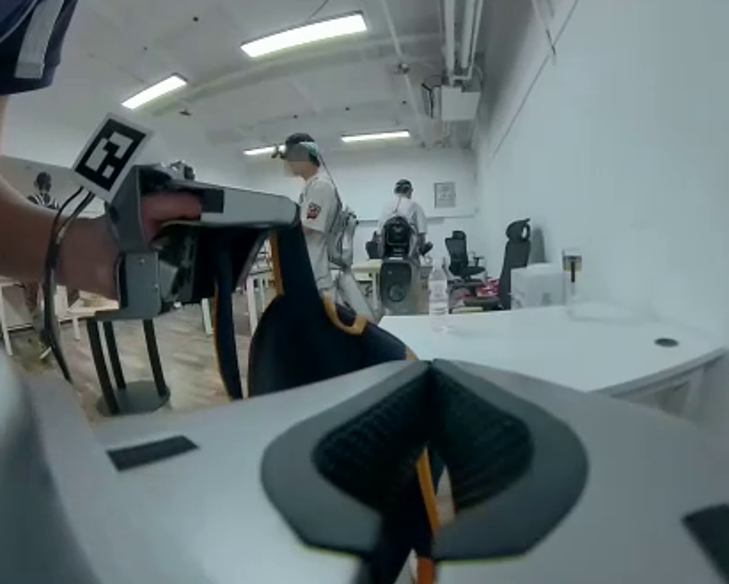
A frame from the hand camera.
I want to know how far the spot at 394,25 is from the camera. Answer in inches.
82.9 inches

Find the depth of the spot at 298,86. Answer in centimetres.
332.3 centimetres

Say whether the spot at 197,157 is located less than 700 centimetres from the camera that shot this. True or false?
true

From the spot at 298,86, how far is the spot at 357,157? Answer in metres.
1.854 metres

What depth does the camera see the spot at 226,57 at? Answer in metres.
2.712 metres

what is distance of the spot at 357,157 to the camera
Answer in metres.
4.893 metres

